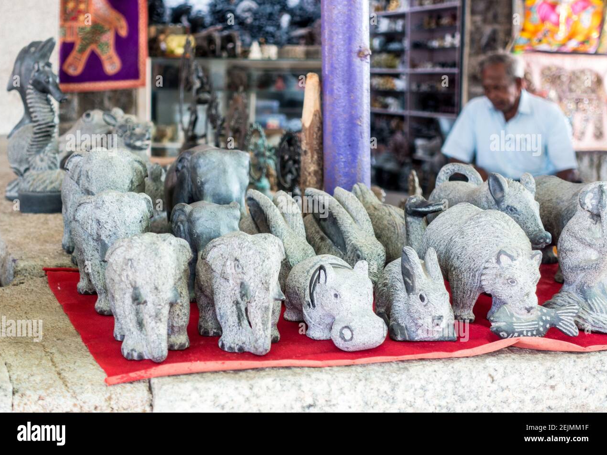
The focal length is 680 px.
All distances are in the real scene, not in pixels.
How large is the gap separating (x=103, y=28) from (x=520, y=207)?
4.58 m

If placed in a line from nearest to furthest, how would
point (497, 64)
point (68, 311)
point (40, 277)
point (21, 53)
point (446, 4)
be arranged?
1. point (68, 311)
2. point (40, 277)
3. point (21, 53)
4. point (497, 64)
5. point (446, 4)

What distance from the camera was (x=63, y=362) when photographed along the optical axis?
1.67 metres

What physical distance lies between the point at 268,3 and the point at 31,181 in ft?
14.7

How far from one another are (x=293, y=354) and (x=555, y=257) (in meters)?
1.47

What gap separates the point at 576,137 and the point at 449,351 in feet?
15.2

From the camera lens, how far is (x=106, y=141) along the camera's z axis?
317 centimetres

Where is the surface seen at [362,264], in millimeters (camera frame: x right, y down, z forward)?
(154, 97, 1795)

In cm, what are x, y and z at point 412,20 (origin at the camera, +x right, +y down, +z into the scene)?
(133, -252, 828)

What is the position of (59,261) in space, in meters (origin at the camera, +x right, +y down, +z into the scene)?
(-0.92, 0.13, 2.58)

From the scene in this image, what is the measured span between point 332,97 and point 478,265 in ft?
3.79

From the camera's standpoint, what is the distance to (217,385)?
158 cm

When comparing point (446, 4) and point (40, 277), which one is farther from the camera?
point (446, 4)

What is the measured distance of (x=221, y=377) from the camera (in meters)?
1.60

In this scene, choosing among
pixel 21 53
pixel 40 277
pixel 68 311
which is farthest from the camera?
pixel 21 53

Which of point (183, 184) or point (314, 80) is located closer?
point (183, 184)

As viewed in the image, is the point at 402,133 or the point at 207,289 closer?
the point at 207,289

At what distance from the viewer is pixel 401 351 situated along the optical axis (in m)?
1.75

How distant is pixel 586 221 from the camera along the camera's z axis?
6.21 feet

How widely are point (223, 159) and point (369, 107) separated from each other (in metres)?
0.76

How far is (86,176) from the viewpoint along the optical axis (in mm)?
2167

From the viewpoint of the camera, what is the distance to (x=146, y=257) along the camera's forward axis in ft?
5.29

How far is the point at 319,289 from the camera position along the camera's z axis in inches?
69.3
